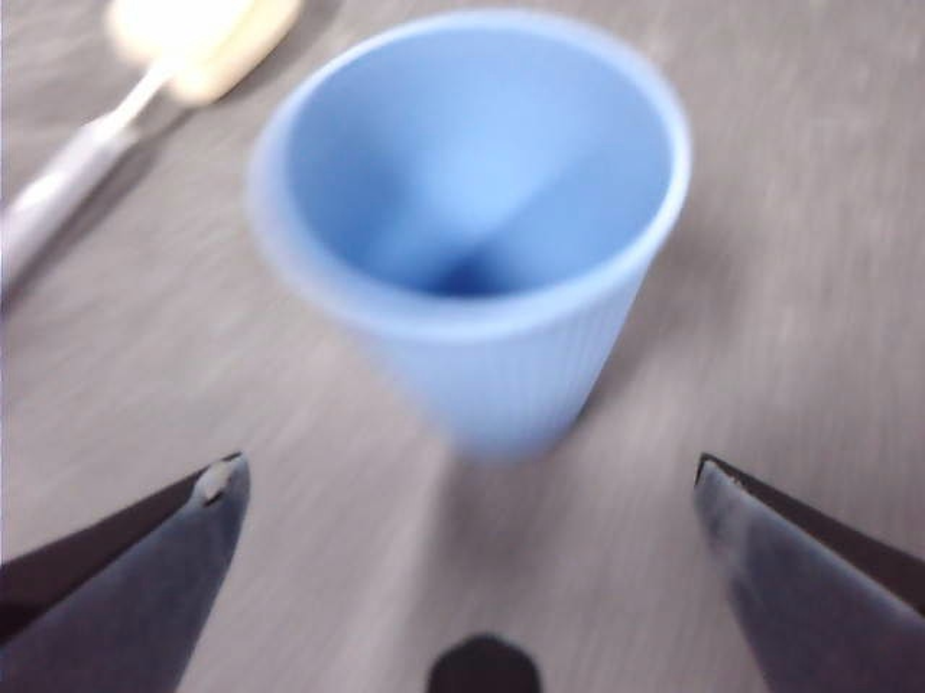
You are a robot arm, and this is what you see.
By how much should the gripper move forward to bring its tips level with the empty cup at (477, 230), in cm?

Still 6.4 cm.

